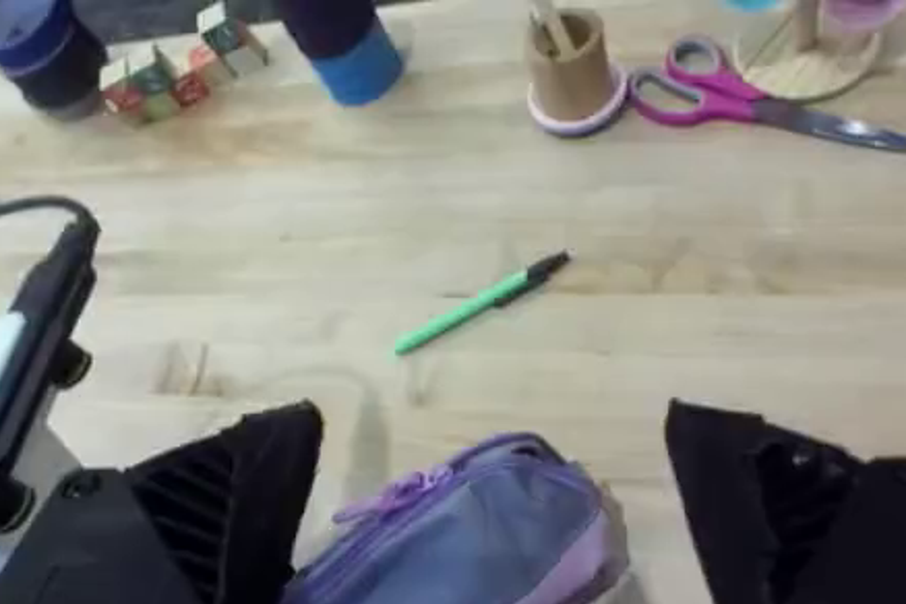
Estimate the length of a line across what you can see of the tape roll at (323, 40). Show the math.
True size ≈ 6.6 cm
Edge pixels: (288, 29), (369, 29)
Apparent size = 369 - 288 = 81 px
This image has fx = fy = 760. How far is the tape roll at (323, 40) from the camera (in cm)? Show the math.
Depth = focal length · true size / apparent size = 760 · 6.6 / 81 = 61.9 cm
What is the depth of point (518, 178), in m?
0.599
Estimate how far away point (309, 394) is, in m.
0.574
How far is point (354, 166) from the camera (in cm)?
65.8
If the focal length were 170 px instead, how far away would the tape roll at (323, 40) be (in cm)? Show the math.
Depth = focal length · true size / apparent size = 170 · 6.6 / 81 = 13.9 cm
